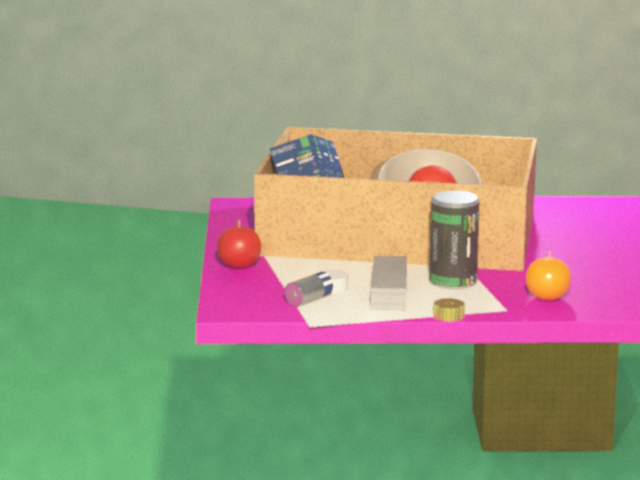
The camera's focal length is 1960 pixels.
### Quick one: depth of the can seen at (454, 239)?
about 8.6 feet

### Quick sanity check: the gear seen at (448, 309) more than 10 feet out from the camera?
no

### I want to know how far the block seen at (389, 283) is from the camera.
about 8.5 feet

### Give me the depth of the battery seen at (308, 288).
about 8.5 feet

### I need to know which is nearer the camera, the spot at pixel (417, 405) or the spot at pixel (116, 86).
the spot at pixel (417, 405)

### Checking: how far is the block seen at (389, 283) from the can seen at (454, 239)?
about 0.4 feet

